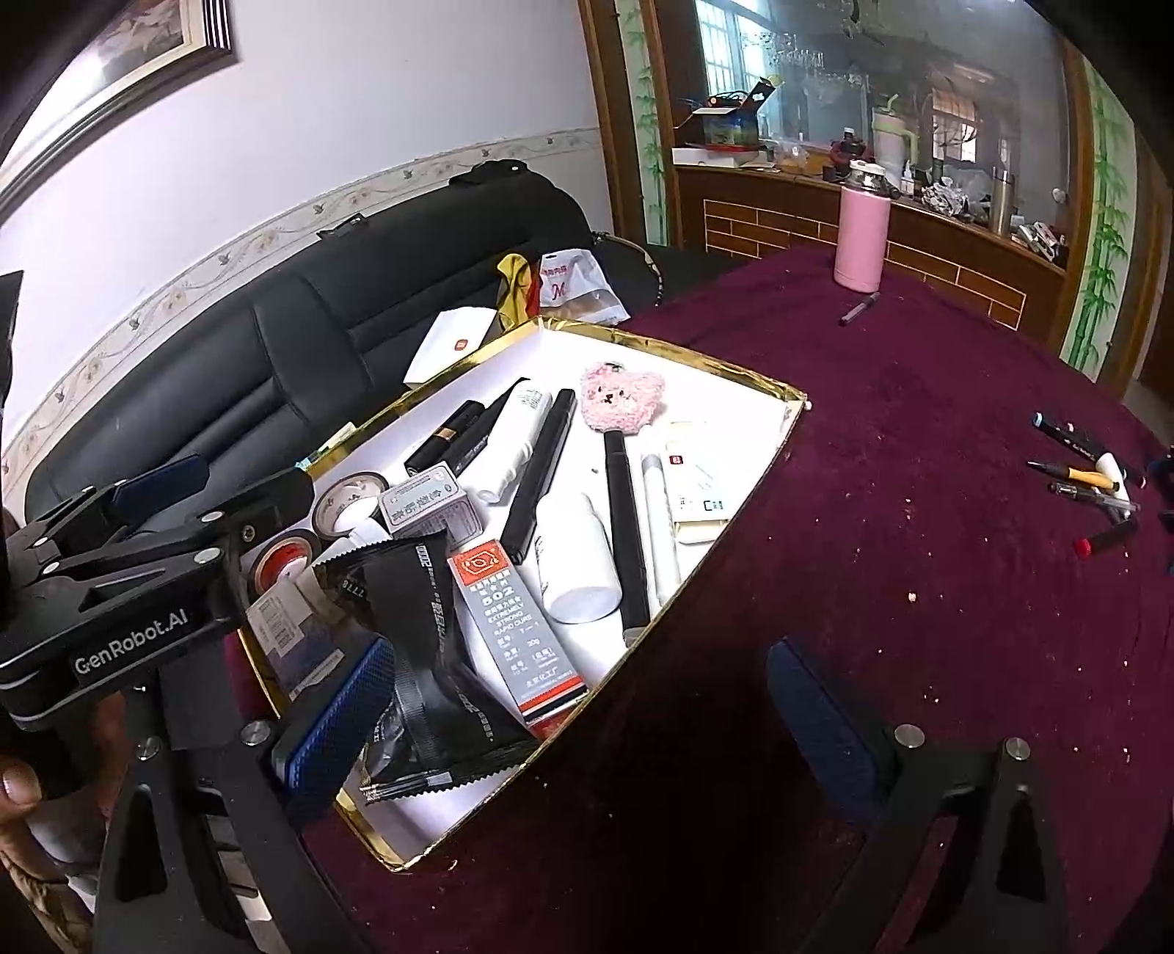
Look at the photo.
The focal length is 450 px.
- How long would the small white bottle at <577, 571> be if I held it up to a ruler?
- 65 millimeters
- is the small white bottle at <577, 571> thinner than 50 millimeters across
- Yes
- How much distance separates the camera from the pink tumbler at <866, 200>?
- 370 millimeters
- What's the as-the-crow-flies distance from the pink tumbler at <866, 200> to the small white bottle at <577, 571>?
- 561 millimeters
